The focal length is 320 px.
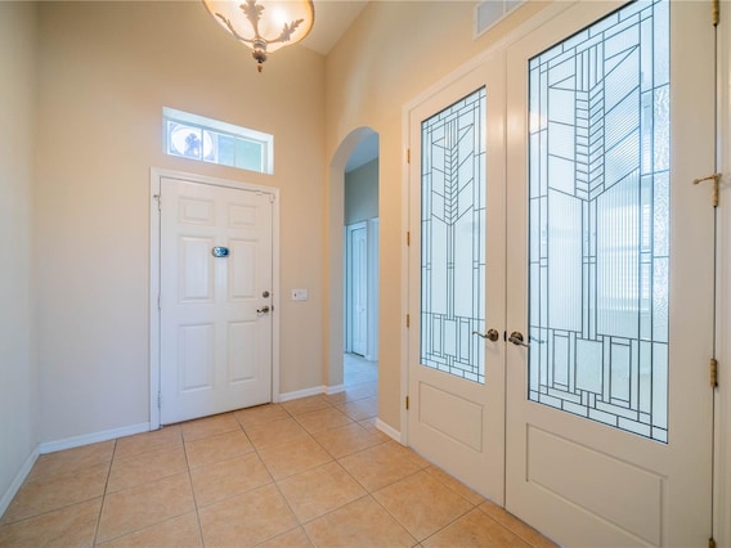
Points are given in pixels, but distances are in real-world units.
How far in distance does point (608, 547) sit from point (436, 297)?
149 centimetres

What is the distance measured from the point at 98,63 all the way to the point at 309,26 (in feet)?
6.91

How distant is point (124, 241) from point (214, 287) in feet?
2.62

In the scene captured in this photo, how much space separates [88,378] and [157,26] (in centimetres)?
311

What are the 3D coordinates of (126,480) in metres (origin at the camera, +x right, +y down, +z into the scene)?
(-1.56, 1.36, 2.17)

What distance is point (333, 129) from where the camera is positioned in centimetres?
363

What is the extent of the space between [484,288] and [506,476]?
42.1 inches

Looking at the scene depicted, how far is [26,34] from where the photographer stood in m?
2.31

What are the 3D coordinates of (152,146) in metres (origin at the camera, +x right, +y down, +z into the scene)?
(-1.87, -1.13, 2.91)

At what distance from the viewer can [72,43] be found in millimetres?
2640

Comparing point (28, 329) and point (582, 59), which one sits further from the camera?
point (28, 329)

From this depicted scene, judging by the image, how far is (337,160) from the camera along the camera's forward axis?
370cm

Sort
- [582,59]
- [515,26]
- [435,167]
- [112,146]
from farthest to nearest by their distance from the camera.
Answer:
[112,146] → [435,167] → [515,26] → [582,59]

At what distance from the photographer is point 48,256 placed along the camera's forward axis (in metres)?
2.53

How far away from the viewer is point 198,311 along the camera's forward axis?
310 centimetres

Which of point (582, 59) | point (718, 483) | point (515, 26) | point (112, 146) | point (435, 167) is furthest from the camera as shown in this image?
point (112, 146)

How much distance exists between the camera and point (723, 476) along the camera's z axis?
1.07 metres

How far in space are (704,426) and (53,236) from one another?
157 inches

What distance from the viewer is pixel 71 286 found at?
2621 mm

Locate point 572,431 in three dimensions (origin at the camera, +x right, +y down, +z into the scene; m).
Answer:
(1.00, 0.76, 1.50)

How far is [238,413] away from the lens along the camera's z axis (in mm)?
3225

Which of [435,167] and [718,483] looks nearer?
[718,483]

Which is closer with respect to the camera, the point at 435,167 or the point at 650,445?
the point at 650,445
